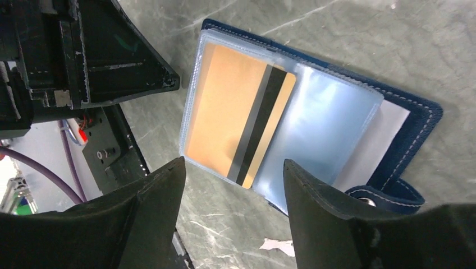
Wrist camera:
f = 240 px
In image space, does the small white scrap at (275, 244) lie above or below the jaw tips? below
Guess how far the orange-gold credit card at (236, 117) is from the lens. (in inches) about 6.3 in
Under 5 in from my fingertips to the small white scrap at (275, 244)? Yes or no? yes
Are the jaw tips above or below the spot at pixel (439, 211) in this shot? above
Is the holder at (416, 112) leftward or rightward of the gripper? right
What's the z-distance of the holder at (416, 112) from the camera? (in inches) about 4.8 in
